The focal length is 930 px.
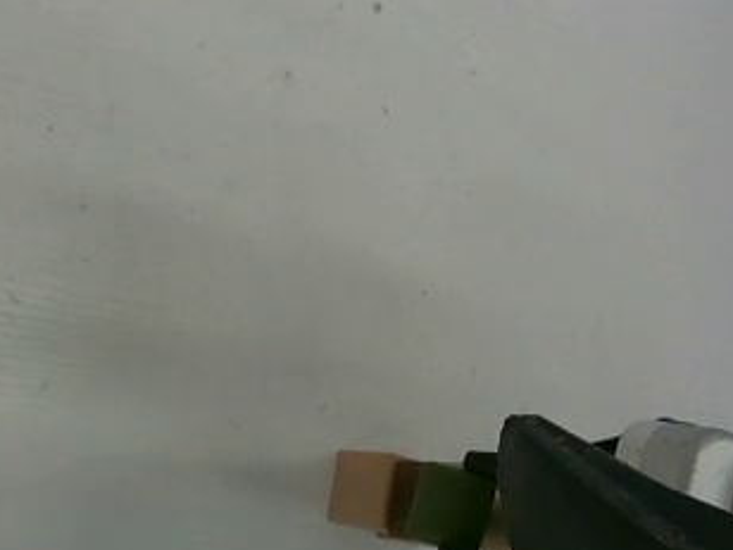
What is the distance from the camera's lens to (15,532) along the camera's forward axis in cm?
27.3

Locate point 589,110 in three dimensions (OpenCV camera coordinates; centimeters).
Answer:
(12.6, -9.3, 55.4)

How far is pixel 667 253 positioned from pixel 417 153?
242mm

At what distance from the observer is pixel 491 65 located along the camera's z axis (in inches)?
19.16

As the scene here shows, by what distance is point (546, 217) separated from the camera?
0.511m

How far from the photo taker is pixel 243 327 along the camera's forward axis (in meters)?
0.350

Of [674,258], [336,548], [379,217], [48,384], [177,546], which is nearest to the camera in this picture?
[48,384]

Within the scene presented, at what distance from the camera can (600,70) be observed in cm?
57.0

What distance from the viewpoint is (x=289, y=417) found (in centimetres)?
36.2

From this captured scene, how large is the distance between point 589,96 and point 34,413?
1.267ft

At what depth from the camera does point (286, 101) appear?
37.9cm

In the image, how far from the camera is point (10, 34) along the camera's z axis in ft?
0.954

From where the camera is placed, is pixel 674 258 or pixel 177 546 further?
pixel 674 258

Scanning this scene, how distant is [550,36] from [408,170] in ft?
0.511

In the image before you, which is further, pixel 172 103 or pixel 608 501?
pixel 172 103

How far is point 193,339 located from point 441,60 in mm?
202

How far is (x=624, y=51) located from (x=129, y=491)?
426mm

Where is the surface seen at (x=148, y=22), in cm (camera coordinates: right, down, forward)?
(-7.9, -9.1, 33.2)

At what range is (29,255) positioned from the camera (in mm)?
287

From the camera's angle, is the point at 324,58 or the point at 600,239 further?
the point at 600,239

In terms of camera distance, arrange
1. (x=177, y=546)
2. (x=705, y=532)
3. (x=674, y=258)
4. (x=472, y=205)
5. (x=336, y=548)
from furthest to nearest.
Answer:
(x=674, y=258) > (x=472, y=205) > (x=336, y=548) > (x=177, y=546) > (x=705, y=532)

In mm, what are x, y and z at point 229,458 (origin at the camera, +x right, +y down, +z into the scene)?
(-51, 68, 338)

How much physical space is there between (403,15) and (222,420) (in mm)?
212
